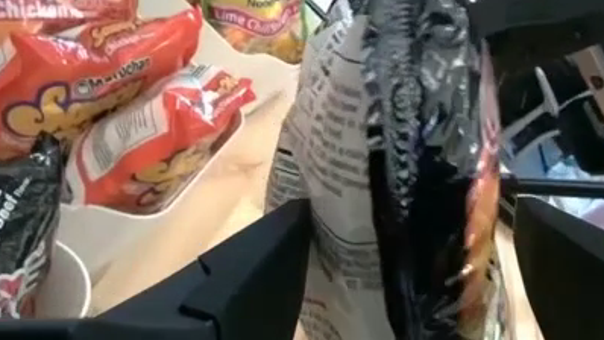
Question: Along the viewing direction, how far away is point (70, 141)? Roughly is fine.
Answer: Maybe 27 centimetres.

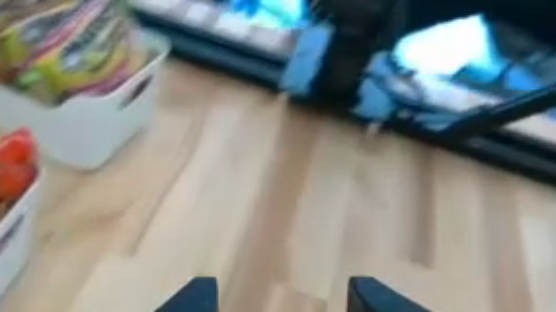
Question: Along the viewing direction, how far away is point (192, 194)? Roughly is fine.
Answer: Maybe 56 centimetres.

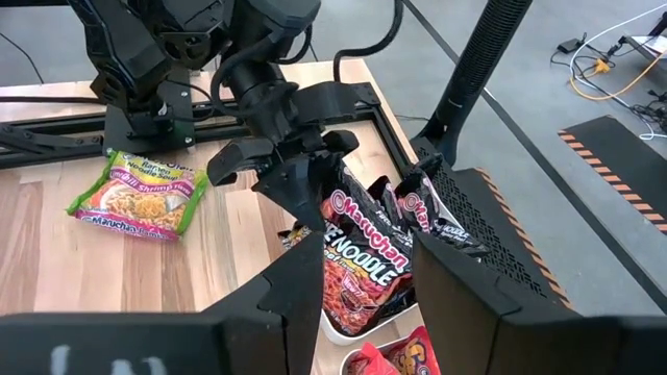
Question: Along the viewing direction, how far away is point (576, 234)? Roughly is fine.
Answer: Maybe 156 centimetres.

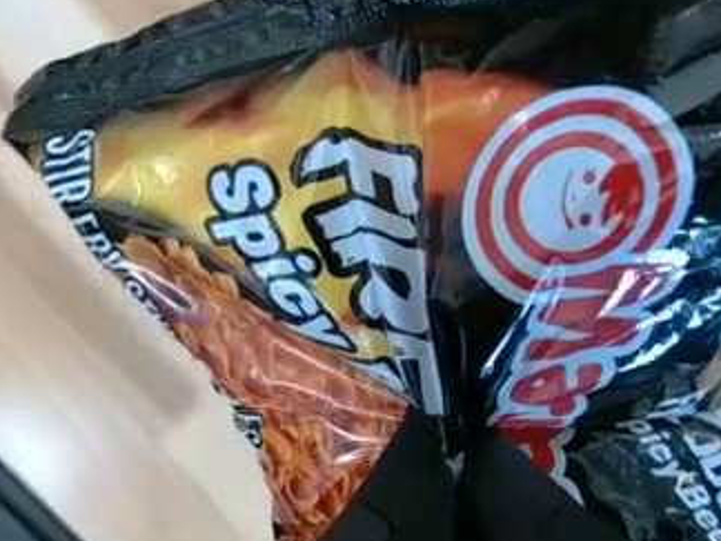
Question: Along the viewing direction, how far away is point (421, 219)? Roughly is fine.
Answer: Maybe 9 centimetres.

